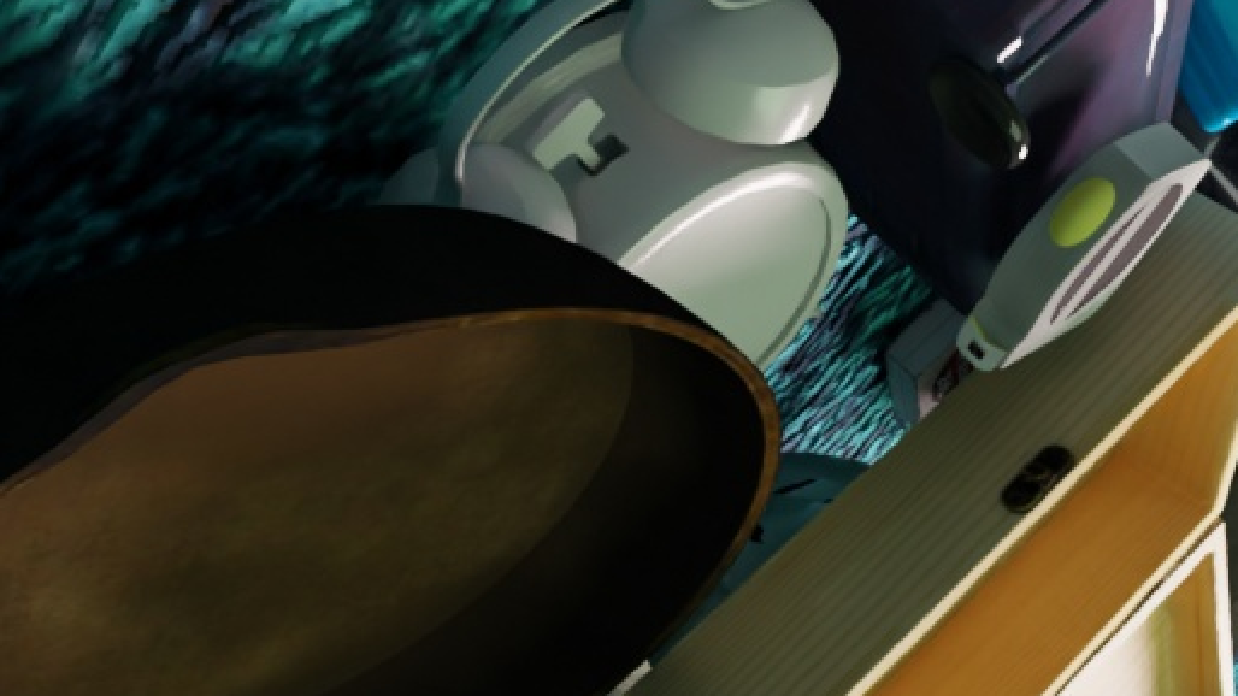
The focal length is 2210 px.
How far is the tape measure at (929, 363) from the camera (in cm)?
84.3
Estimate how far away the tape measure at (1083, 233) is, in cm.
56.4
